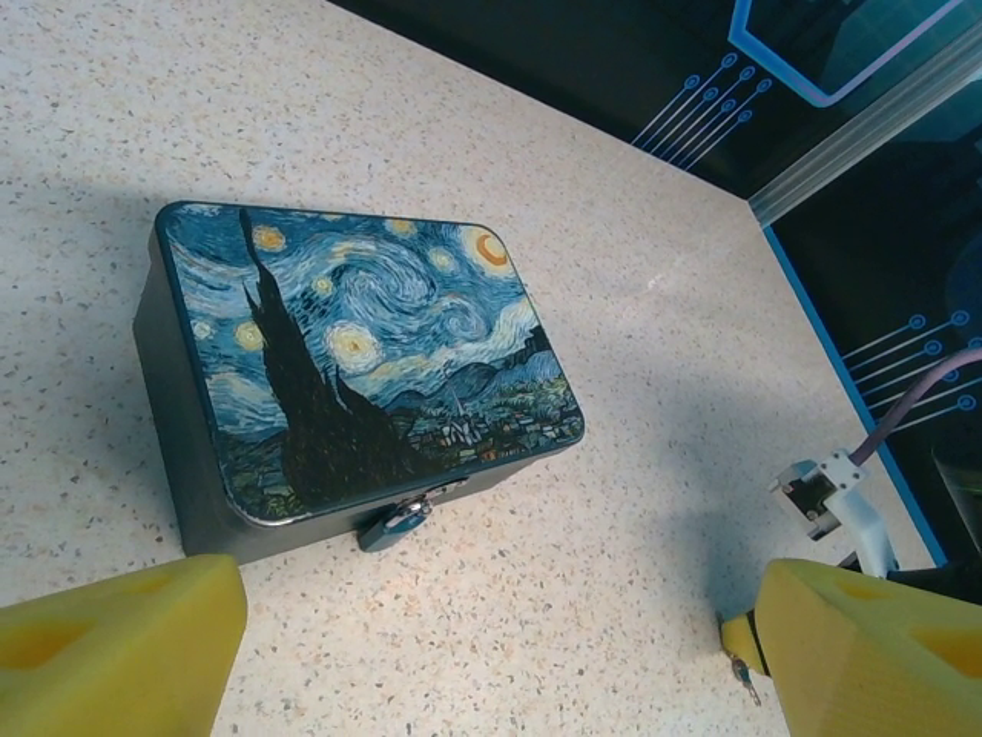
The starry-night tin at [346, 367] sits 6.0 inches from the gripper's fingertips.
